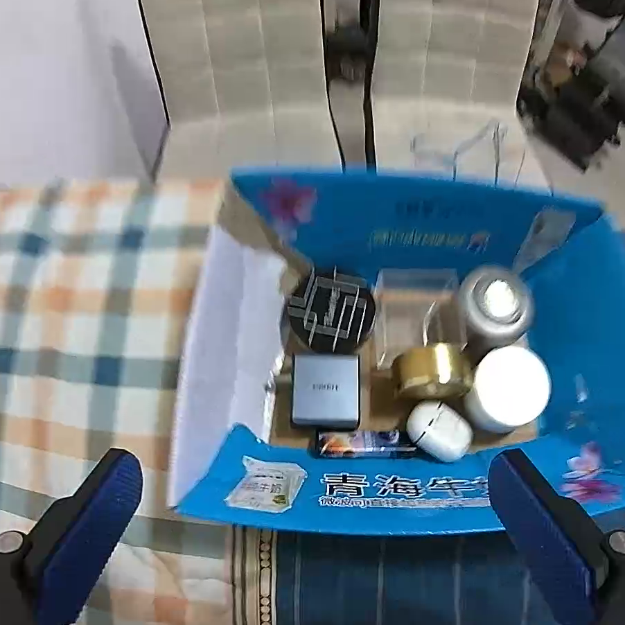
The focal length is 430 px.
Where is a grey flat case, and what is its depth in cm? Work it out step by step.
Location: (326, 391)
Opposite edges: (324, 429), (327, 354)
Span in pixels = sqrt((327 - 324)^2 + (429 - 354)^2) = 75 px
Physical span ≈ 5.9 cm
Distance from the camera = focal length * physical span / span in pixels = 430 * 5.9 / 75 = 33.8 cm
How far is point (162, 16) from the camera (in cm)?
70.2
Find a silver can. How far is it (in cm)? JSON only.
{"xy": [495, 303], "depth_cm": 32.4}
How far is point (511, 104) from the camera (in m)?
0.911
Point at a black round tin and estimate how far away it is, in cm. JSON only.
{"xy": [329, 314], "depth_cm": 35.4}
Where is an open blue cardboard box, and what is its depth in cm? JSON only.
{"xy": [380, 504], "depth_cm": 24.0}
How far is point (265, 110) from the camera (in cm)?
94.2
